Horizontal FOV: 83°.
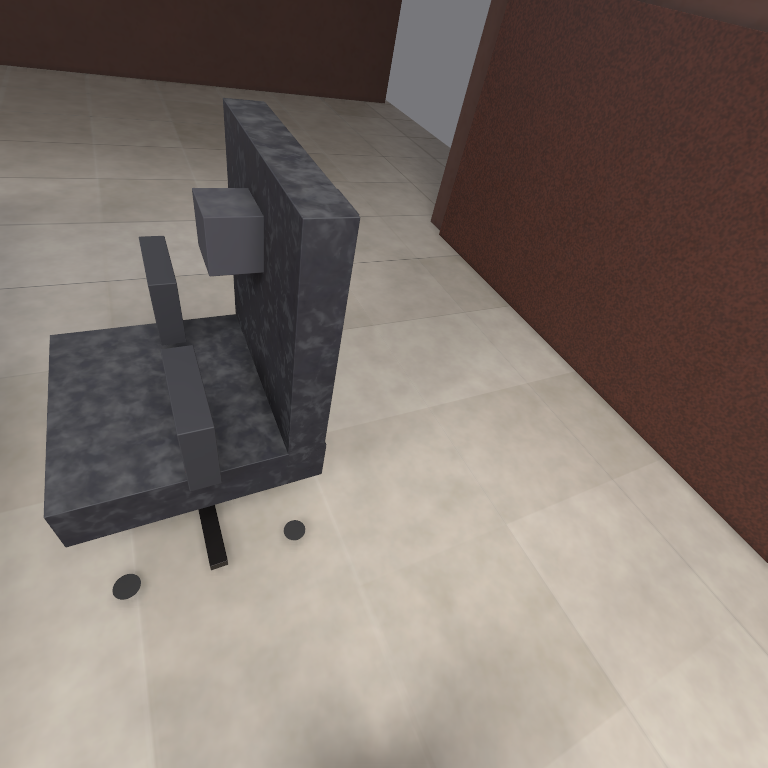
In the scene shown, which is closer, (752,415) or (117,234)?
(752,415)

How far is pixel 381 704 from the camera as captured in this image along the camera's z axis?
1.164 m

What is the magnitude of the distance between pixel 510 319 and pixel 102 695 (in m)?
2.412

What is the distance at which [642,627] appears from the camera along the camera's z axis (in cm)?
144.7

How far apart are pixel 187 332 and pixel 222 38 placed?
4893mm

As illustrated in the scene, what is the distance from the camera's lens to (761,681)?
1.397 m

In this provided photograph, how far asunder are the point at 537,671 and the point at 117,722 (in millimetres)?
1122

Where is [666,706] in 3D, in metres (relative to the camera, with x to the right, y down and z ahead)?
(0.839, 0.958, 1.293)

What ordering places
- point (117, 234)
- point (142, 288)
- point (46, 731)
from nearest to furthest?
point (46, 731) → point (142, 288) → point (117, 234)

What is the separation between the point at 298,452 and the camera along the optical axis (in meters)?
1.020

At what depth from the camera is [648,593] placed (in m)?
1.537

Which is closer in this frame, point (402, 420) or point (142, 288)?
point (402, 420)

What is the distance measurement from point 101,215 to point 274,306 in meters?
2.384

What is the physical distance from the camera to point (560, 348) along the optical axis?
2.436 m

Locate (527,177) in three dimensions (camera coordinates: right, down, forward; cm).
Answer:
(79.7, -114.7, 241.9)

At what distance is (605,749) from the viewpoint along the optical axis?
1.189 m

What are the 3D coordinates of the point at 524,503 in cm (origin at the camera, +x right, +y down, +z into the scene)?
(55.0, 46.8, 170.4)

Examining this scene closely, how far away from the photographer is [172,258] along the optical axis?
239.5 cm

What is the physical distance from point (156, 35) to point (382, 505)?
5228 mm

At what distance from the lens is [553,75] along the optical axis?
2.161m

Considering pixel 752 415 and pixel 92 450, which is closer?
pixel 92 450

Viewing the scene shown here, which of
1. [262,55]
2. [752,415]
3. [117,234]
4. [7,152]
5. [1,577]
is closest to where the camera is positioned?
[1,577]

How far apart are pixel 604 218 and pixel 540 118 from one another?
67.8 cm
